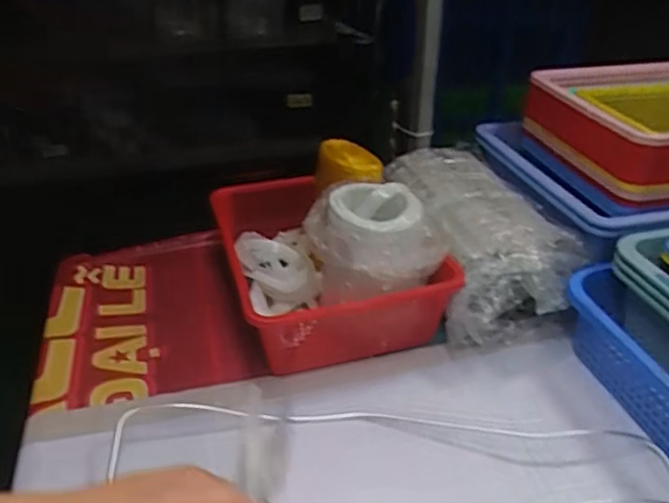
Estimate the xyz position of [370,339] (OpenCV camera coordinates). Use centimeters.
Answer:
(4.8, 11.6, 81.5)

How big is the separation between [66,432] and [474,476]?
1.504 feet

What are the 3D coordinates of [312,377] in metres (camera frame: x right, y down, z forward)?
(-0.028, 0.158, 0.776)

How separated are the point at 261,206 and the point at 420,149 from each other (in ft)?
1.002

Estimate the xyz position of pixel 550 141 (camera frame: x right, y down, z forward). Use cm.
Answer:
(41.5, -21.1, 118.8)

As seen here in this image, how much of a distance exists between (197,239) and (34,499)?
0.769 m

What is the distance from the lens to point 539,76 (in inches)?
43.15

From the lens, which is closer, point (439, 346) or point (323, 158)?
point (439, 346)

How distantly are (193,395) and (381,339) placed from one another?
9.82 inches

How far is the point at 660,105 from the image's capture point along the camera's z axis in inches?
43.53

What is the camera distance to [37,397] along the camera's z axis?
0.761 m

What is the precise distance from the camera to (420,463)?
2.158ft

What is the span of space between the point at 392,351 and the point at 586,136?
615 millimetres

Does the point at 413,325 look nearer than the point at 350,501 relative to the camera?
No

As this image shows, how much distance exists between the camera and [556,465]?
659mm

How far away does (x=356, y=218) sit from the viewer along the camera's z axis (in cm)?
77.2

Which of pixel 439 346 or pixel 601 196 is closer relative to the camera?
pixel 439 346

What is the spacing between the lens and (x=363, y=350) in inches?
32.10

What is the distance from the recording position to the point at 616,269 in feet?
2.650

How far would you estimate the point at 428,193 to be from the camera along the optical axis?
953 millimetres

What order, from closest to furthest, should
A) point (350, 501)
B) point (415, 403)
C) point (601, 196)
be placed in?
point (350, 501) → point (415, 403) → point (601, 196)

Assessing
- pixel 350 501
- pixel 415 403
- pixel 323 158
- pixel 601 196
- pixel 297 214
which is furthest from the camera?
pixel 601 196

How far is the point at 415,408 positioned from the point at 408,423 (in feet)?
0.076
